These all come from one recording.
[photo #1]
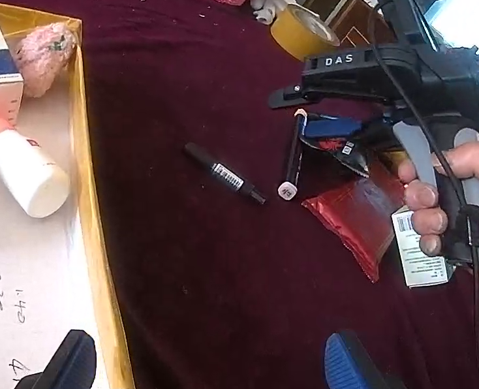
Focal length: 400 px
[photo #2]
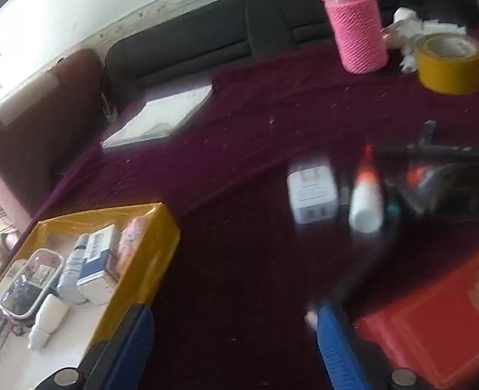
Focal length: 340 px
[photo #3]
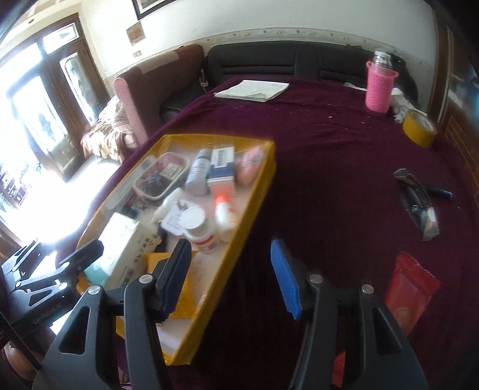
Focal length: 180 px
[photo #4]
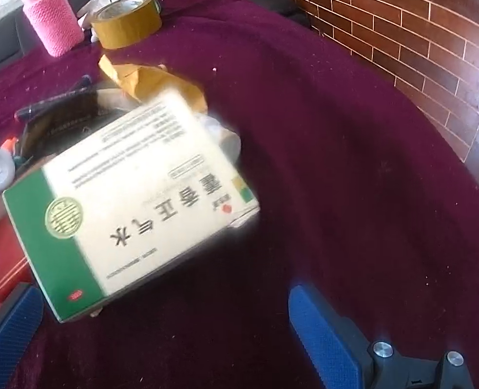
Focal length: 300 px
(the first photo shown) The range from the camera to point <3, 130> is 18 cm.
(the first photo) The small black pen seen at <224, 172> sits 28 cm from the camera.
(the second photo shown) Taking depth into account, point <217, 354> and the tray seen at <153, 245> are 12 cm apart.
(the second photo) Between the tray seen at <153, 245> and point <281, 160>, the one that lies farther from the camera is point <281, 160>.
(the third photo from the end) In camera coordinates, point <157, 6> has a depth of 156 cm.
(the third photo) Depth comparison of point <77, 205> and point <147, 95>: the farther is point <77, 205>.
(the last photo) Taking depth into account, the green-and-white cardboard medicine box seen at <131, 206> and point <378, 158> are 15 cm apart.
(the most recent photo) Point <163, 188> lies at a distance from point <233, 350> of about 8 cm.
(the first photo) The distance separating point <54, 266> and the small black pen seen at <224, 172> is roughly 14 cm.
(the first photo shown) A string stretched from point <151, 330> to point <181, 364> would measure 2 cm.
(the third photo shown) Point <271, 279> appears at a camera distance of 18 cm.
